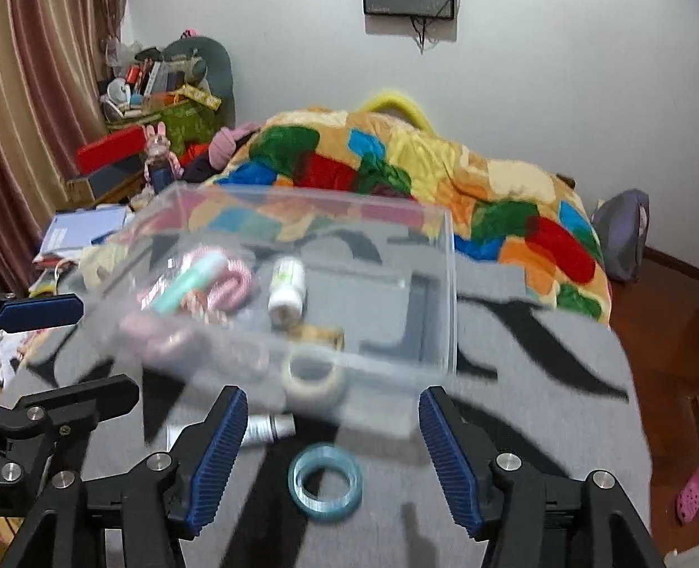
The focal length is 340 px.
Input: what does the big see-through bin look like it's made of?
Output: it looks like clear plastic.
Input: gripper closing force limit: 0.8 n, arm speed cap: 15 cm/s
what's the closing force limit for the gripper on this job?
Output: 0.8 n
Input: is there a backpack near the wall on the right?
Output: yes, there's a dark greyish one leaning by the wall.
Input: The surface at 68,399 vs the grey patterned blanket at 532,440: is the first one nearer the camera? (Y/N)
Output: Y.
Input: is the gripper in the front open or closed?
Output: open, fingers apart
